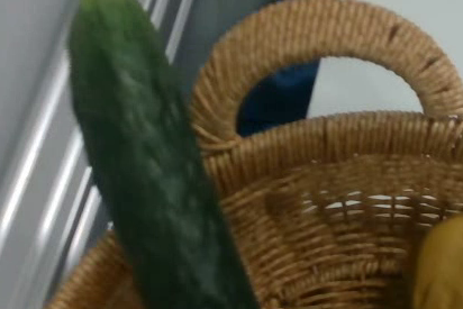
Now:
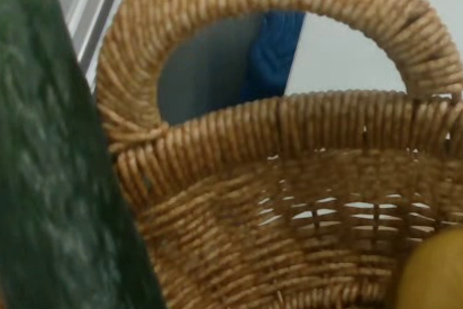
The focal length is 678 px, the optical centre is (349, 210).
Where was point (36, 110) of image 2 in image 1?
[158, 131]
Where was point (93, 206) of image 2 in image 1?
[200, 200]
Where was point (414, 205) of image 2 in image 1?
[423, 197]
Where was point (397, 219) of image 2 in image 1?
[409, 208]
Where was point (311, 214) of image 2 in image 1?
[341, 204]
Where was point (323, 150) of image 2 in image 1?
[356, 155]
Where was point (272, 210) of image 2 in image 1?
[311, 202]
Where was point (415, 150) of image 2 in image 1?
[427, 155]
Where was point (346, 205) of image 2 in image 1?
[369, 197]
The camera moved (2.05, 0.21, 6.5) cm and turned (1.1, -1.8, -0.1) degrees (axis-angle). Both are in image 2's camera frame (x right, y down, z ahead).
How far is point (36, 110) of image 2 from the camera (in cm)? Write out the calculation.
In image 1: (158, 131)
Lens distortion: small
Without the rotation = (158, 131) rotated by (-1.1, 1.8, 0.1) degrees = (181, 144)
Disparity in x = 181 - 36 = 145 px
Pixels from centre = 181 - 349 = -168 px
Depth = (focal length * move right - pixels from centre * move ahead) / disparity = (678 * 2.05 - (-168) * 6.5) / 145 = (1389.9 - (-1092)) / 145 = 2481.9 / 145 = 17.1 cm
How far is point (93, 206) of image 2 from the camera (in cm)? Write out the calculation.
In image 1: (200, 200)
Lens distortion: small
Without the rotation = (200, 200) rotated by (-1.1, 1.8, 0.1) degrees = (222, 213)
Disparity in x = 222 - 93 = 129 px
Pixels from centre = 222 - 349 = -127 px
Depth = (focal length * move right - pixels from centre * move ahead) / disparity = (678 * 2.05 - (-127) * 6.5) / 129 = (1389.9 - (-825.5)) / 129 = 2215.4 / 129 = 17.2 cm
